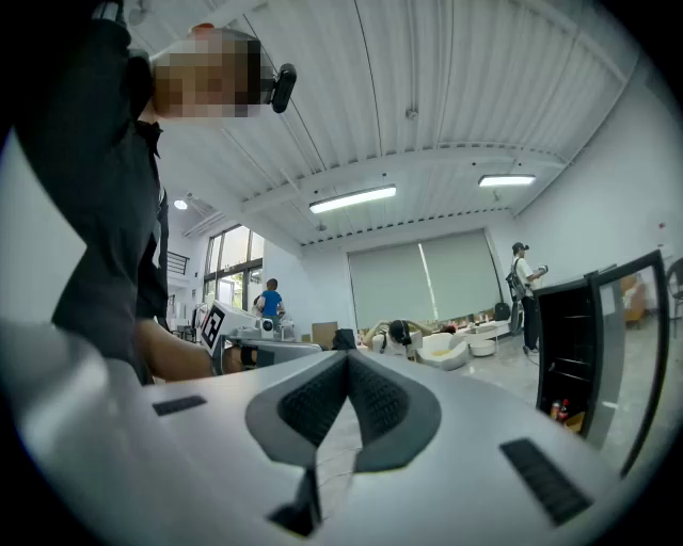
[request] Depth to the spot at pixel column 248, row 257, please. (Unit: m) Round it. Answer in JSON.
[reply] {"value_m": 4.6}
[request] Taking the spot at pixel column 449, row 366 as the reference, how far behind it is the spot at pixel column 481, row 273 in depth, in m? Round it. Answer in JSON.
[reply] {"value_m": 1.1}
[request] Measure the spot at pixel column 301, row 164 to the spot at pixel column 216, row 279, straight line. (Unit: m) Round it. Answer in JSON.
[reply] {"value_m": 5.3}
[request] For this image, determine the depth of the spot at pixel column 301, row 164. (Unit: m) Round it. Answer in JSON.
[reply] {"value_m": 1.7}
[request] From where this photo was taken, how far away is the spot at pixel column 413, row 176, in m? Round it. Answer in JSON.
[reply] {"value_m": 2.0}
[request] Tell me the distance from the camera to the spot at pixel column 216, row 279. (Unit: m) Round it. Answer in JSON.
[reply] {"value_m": 4.7}
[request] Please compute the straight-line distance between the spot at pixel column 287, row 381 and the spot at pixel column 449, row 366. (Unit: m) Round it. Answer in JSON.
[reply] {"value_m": 2.8}
